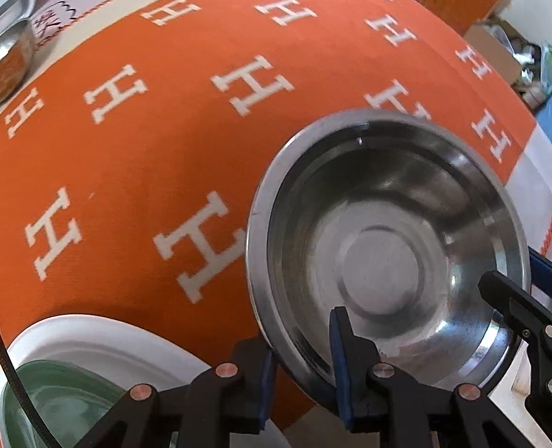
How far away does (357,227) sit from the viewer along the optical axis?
0.154 meters

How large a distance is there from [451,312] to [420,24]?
1.034 ft

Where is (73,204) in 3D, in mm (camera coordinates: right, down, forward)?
(-134, -16, 152)

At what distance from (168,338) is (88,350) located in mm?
47

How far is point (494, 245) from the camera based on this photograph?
0.419 feet

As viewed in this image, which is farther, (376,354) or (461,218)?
(461,218)

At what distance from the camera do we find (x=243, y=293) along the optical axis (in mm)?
146

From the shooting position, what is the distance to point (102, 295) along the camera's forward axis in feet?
0.454

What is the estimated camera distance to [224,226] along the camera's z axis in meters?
0.155

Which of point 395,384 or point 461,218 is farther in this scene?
point 461,218

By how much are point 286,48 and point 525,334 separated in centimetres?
25.0

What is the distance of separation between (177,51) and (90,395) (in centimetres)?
24.7

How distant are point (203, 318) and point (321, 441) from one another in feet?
0.320

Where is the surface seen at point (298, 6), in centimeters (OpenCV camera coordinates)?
(1.6, -22.1, 22.4)

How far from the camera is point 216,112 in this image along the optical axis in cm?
17.7

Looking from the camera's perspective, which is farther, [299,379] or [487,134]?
[487,134]

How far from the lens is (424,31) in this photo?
237mm

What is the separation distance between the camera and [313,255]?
0.145 m

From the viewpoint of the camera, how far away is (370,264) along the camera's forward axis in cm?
15.1

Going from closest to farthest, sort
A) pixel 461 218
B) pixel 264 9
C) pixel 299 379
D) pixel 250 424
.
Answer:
pixel 250 424 < pixel 299 379 < pixel 461 218 < pixel 264 9

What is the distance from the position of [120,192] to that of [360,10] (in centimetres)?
29.0

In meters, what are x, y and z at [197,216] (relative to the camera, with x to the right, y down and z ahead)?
(-0.044, -0.004, 0.156)

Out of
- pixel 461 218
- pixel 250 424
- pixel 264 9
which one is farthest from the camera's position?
pixel 264 9
